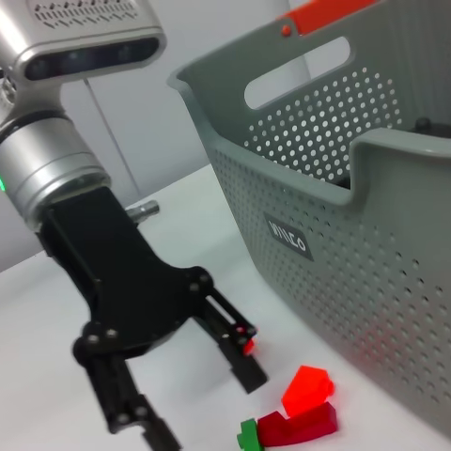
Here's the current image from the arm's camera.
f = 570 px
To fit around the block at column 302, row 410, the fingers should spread 33 mm.
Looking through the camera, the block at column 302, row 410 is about 343 mm away.
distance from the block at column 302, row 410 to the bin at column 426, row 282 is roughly 149 mm
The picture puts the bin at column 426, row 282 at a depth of 227 mm.
